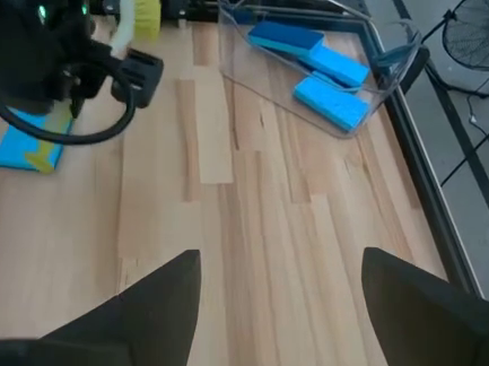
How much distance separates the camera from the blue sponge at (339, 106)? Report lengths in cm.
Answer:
52.8 cm
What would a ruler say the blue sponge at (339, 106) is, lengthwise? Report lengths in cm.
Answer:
10.5 cm
